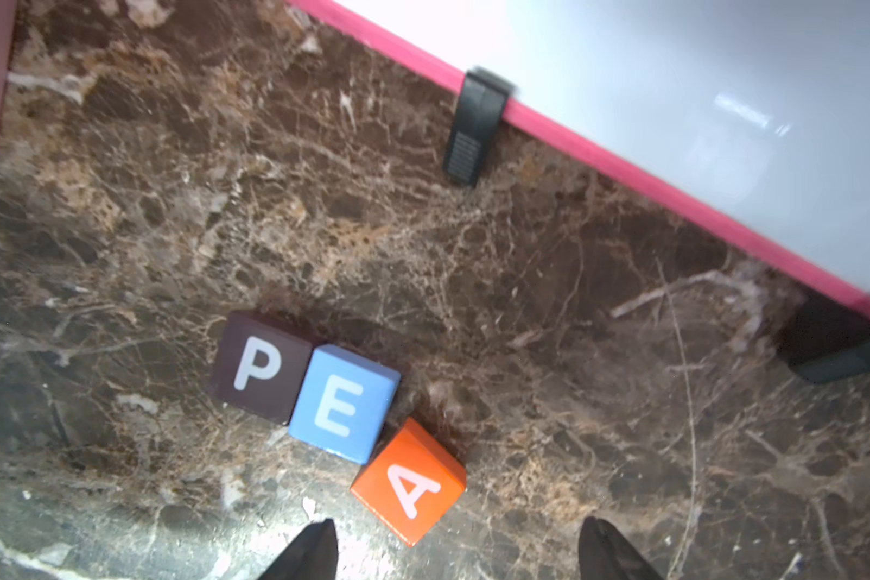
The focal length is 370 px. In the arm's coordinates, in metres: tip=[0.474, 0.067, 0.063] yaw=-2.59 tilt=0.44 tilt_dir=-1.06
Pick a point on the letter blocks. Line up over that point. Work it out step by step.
Letter blocks: pixel (343, 404)
Spot straight below the gripper: (452, 486)
Error right in the image: about -0.038 m
Error up in the image: about 0.027 m
Image right, in the arm's axes = (cos(yaw), sin(yaw)) = (cos(-2.59), sin(-2.59)) = (-0.852, -0.524)
Image up, in the arm's axes = (-sin(yaw), cos(yaw)) = (0.524, -0.852)
Move = error right * image right + error up * image up = -0.038 * (-0.852, -0.524) + 0.027 * (0.524, -0.852) = (0.047, -0.003) m
Target = tip + move = (0.474, 0.067) + (0.047, -0.003) = (0.521, 0.064) m
Distance to move = sqrt(0.047^2 + (-0.003)^2) = 0.047 m
Already lined up (within 0.02 m)? 0.047 >= 0.02, so no
